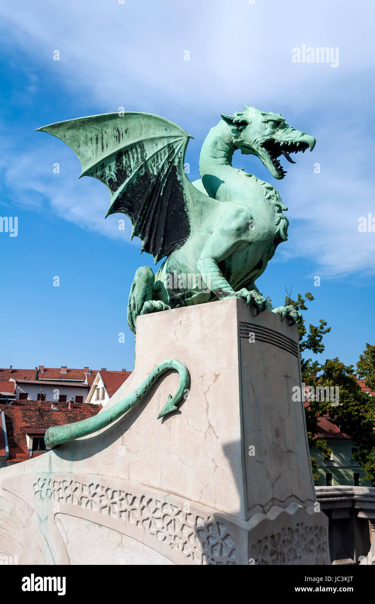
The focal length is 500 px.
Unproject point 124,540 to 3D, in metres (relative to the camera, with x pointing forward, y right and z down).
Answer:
(4.21, -0.54, 2.02)

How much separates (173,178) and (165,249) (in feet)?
2.52

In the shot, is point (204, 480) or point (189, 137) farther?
point (189, 137)

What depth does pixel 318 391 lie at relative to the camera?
18.4 m

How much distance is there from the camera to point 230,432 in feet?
13.0

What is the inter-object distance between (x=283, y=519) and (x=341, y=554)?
146 inches

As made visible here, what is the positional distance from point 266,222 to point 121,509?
3029 mm

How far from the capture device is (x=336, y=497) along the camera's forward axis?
694 centimetres

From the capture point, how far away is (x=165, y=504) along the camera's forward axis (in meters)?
4.02

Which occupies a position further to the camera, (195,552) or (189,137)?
(189,137)

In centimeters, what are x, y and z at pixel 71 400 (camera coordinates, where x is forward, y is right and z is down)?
(2972, -692, 589)

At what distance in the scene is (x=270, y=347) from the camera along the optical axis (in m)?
4.54

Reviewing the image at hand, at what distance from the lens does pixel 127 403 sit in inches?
182

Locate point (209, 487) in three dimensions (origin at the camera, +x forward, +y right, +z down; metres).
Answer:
(3.92, 0.17, 1.47)

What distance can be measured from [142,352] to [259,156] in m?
2.42

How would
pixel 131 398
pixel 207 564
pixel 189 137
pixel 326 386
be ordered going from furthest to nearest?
1. pixel 326 386
2. pixel 189 137
3. pixel 131 398
4. pixel 207 564

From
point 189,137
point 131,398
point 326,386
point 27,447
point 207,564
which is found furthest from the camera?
point 27,447

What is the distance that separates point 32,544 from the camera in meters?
4.85

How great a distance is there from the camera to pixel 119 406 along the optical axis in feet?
15.2

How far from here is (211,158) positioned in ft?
18.3

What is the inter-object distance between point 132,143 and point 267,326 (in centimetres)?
253

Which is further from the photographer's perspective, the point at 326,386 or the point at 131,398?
the point at 326,386

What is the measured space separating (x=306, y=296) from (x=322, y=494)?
12.6m
